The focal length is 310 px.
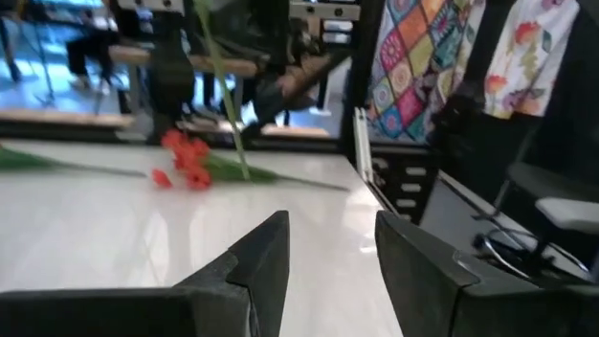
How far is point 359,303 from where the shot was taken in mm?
304

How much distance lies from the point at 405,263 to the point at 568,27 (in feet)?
7.70

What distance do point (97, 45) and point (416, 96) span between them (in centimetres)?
347.7

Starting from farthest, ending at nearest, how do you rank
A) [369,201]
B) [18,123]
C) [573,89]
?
1. [573,89]
2. [18,123]
3. [369,201]

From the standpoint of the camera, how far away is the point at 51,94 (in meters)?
3.27

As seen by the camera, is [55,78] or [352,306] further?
[55,78]

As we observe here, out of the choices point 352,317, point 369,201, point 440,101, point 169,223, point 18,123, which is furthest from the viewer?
point 440,101

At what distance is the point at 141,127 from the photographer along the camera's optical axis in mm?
612

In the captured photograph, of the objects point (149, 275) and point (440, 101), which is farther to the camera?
point (440, 101)

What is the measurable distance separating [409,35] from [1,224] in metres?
3.24

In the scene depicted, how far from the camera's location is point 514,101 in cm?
201.0

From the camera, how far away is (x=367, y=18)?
54.9cm

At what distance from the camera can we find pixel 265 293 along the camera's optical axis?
0.07 meters

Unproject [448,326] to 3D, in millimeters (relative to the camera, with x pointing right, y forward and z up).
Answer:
(30, 61, -32)

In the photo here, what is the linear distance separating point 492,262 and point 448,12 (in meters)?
1.97

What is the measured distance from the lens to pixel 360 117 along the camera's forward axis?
62.4 cm

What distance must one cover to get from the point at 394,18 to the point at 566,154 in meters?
2.09

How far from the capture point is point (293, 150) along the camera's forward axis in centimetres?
64.6

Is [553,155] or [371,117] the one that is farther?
[371,117]

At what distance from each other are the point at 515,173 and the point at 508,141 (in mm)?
806

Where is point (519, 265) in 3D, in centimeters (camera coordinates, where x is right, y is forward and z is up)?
(108.2, 148.7, -47.9)

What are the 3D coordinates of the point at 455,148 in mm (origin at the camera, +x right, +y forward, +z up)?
(360, 704, 45)

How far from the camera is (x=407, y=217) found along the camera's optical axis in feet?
2.45
